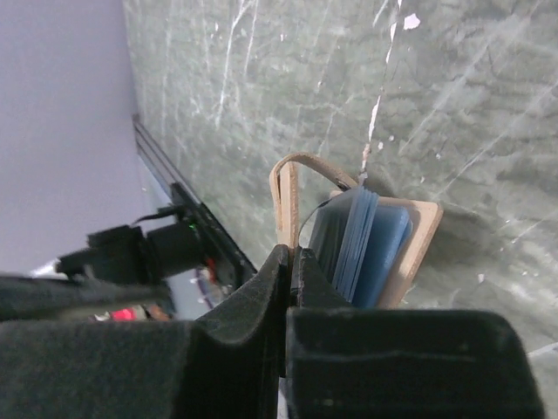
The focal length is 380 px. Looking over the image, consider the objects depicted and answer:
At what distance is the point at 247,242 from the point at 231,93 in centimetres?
14.8

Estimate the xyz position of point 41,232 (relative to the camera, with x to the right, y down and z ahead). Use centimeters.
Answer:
(-40.6, 4.0, 68.1)

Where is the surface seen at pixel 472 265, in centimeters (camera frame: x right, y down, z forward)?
(8.9, 2.6, 16.7)

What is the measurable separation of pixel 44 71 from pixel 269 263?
58.8 centimetres

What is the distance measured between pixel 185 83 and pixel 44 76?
278 millimetres

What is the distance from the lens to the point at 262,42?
266 millimetres

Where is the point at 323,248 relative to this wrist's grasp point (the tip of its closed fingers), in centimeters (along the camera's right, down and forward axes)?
(1.4, 0.0, 2.5)

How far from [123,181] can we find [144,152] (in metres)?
0.09

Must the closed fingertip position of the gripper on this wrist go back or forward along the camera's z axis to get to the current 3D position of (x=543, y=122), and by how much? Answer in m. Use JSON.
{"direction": "back", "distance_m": 0.024}

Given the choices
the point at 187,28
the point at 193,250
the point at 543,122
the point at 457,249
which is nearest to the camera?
the point at 543,122

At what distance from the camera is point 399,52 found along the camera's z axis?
0.17 meters

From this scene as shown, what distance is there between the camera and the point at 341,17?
196 millimetres

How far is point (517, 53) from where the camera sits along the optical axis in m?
0.13

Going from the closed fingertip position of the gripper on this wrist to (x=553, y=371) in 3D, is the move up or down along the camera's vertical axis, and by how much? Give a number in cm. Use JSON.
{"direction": "down", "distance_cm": 4.9}

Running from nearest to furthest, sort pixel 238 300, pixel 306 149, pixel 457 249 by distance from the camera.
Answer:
pixel 238 300 → pixel 457 249 → pixel 306 149

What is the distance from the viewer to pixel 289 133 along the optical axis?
27.0 cm

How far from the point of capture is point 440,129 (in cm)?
16.2

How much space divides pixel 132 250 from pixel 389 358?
1.411 feet

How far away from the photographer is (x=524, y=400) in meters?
0.03

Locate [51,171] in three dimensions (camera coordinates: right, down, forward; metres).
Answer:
(-0.365, -0.061, 0.640)

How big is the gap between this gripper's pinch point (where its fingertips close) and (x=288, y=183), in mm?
30

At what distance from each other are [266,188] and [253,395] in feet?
0.88

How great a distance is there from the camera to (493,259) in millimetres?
157

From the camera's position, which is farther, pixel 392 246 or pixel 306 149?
pixel 306 149

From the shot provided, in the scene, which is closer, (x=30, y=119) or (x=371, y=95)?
(x=371, y=95)

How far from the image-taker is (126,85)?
62.9 centimetres

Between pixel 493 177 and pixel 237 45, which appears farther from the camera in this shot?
pixel 237 45
